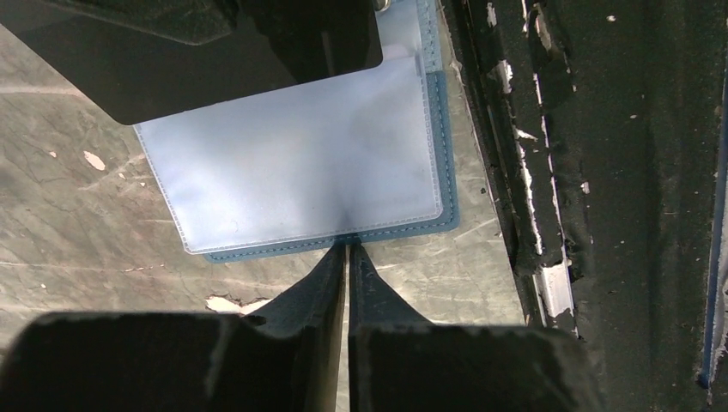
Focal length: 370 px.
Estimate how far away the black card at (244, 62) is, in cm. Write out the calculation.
Actual span ~ 8.7 cm
Edge pixels: (47, 62), (380, 62)
Span in pixels = 380 - 47 = 333 px
Depth = focal length * actual span / span in pixels = 370 * 8.7 / 333 = 9.7 cm
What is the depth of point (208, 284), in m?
0.166
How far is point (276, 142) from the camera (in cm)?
12.8
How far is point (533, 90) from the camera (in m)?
0.114
